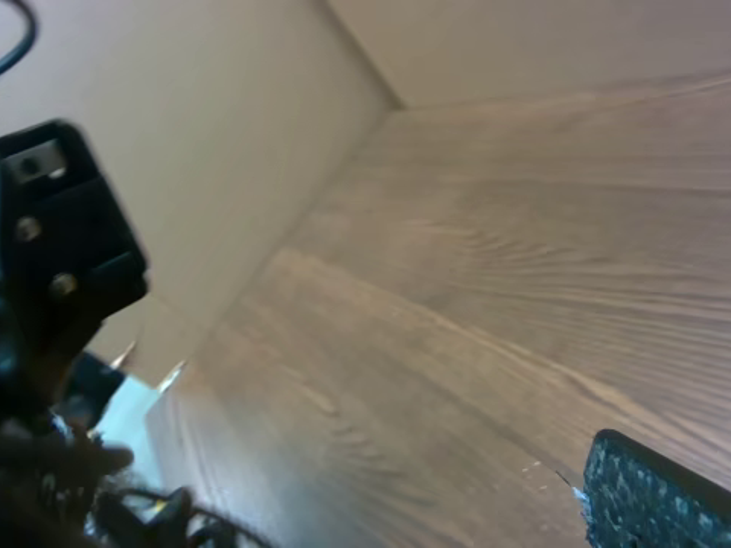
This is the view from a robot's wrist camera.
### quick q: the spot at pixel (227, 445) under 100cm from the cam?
Yes.

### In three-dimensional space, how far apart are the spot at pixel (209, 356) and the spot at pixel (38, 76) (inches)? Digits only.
21.5

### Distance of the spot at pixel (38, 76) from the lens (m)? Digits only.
0.771

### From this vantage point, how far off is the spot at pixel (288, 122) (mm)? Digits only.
985

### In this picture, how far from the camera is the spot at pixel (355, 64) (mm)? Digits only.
1029

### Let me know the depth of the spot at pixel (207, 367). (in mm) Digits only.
874

